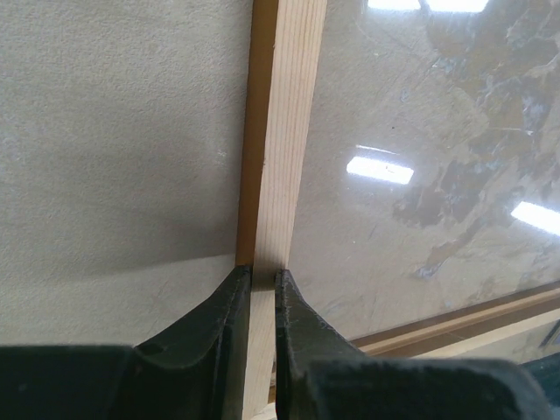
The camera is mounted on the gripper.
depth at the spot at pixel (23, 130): 108 millimetres
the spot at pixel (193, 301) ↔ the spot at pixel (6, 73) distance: 106 millimetres
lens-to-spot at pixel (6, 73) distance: 100 millimetres
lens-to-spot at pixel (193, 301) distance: 164 millimetres
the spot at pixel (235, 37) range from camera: 118 millimetres
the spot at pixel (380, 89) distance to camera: 148 millimetres
